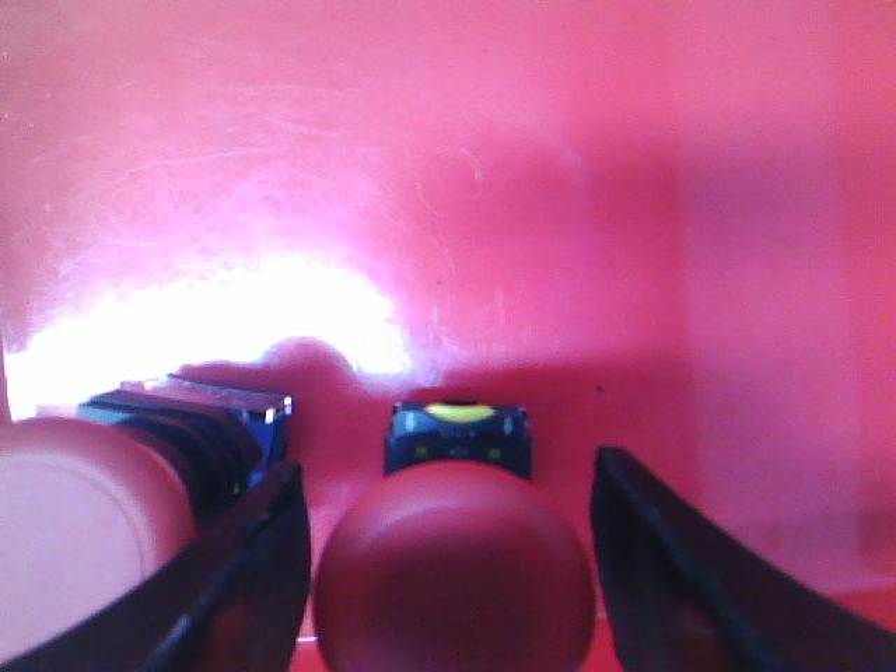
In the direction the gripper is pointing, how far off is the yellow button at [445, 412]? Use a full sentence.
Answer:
The along-axis distance from the fingertips to the yellow button at [445, 412] works out to 29 millimeters.
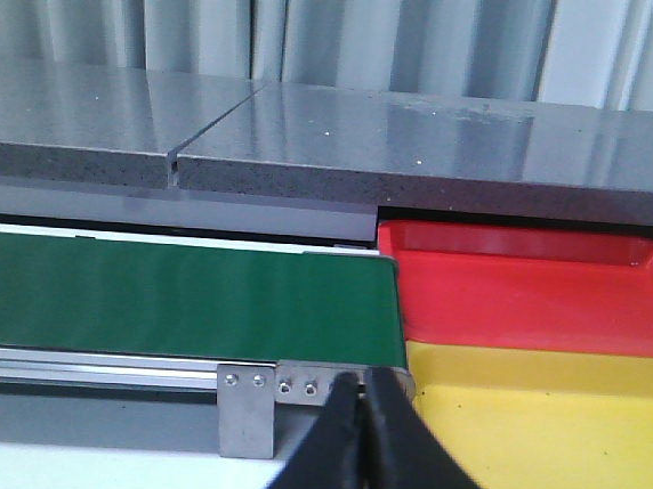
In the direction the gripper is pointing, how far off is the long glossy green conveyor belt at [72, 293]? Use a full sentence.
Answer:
The along-axis distance from the fingertips to the long glossy green conveyor belt at [72, 293] works out to 244 millimeters.
